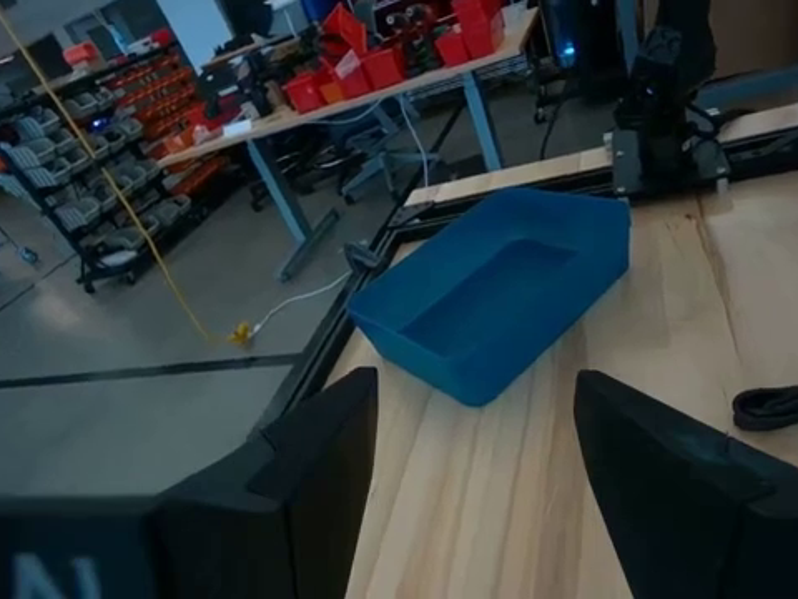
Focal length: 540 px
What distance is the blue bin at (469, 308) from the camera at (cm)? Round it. Roughly 60 cm from the viewpoint.
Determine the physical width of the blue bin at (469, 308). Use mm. Something like 270 mm.
